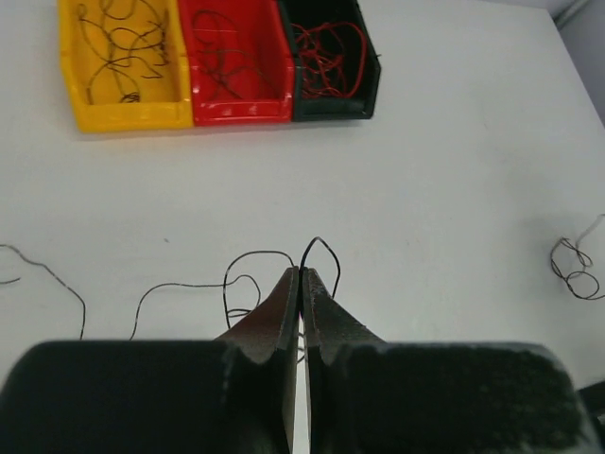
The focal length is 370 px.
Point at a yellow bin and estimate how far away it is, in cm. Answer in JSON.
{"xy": [125, 63], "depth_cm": 45.2}
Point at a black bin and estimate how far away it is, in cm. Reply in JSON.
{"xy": [324, 30], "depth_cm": 53.2}
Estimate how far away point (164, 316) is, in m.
0.380
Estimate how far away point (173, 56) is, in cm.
41.7
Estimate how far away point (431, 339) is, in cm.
45.8
